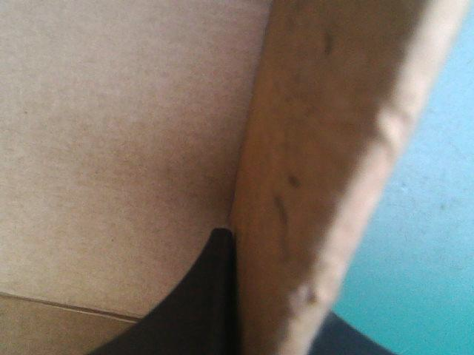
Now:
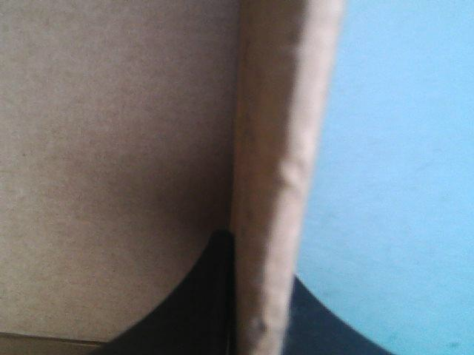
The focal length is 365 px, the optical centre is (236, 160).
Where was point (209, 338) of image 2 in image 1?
on the gripper
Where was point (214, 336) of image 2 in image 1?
on the gripper
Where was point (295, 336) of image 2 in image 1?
on the gripper
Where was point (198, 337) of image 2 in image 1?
on the gripper
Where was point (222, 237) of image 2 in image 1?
on the gripper
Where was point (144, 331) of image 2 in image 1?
on the gripper
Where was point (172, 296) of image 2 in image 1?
on the gripper
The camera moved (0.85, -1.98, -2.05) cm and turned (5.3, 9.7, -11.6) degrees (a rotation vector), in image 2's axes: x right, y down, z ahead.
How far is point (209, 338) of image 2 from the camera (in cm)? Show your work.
In image 1: it moves with the camera, so can't triangulate
Depth by eye ≈ 6.4 cm
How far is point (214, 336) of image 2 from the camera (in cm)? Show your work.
In image 1: it moves with the camera, so can't triangulate
Depth by eye ≈ 6.5 cm
